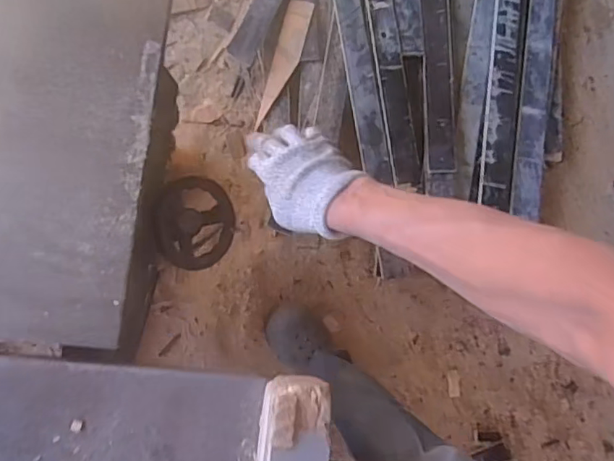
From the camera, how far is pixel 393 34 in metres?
1.287

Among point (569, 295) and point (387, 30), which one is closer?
point (569, 295)

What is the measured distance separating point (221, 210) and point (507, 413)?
3.564 feet

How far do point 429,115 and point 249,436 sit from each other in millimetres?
944

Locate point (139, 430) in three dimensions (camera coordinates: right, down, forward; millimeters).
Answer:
(-166, 196, 540)

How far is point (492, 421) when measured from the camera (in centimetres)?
144.2

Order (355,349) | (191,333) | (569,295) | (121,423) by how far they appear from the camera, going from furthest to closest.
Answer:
1. (355,349)
2. (191,333)
3. (121,423)
4. (569,295)

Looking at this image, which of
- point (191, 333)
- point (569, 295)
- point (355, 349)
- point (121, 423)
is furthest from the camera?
point (355, 349)

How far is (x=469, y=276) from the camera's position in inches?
15.32

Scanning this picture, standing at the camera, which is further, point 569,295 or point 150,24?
point 150,24

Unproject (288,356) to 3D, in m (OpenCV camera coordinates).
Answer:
(-0.046, 0.283, 1.249)

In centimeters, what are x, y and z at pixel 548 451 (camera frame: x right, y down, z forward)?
(62.9, 57.6, 148.7)

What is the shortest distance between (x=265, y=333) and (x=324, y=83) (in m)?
0.603

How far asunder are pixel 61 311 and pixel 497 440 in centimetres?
124.7

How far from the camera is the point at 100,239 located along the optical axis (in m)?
0.544

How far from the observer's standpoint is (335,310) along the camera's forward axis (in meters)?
1.367

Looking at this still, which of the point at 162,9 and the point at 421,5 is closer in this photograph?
the point at 162,9

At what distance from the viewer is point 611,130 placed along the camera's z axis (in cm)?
152.9

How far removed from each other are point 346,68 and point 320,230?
2.748ft

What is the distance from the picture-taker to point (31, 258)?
0.529m

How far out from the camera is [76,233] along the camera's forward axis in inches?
21.32

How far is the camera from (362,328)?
1.386 metres

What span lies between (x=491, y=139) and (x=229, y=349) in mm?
795
